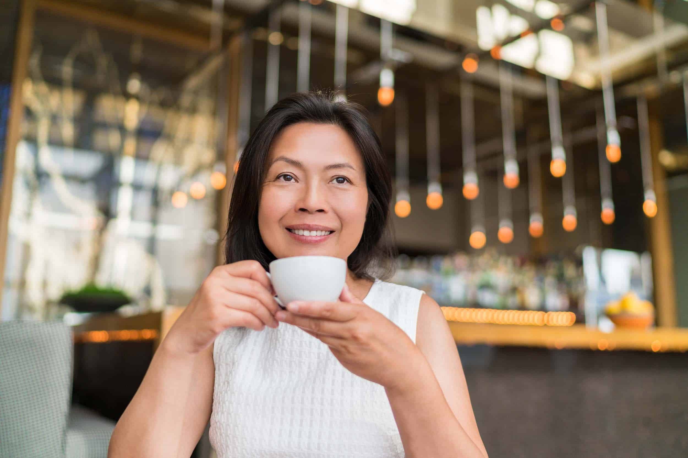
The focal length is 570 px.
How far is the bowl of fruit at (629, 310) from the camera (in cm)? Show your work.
Edge pixels: (604, 310), (654, 310)
Real size ≈ 27.1 cm
Size in pixels = 654 - 604 = 50 px
Depth = focal length · real size / size in pixels = 570 · 27.1 / 50 = 308.9 cm
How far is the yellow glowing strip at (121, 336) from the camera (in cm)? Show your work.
Edge pixels: (73, 337), (158, 334)
Real size ≈ 33.2 cm
Size in pixels = √((158 - 73)² + (337 - 334)²) = 85 px
Depth = focal length · real size / size in pixels = 570 · 33.2 / 85 = 222.6 cm
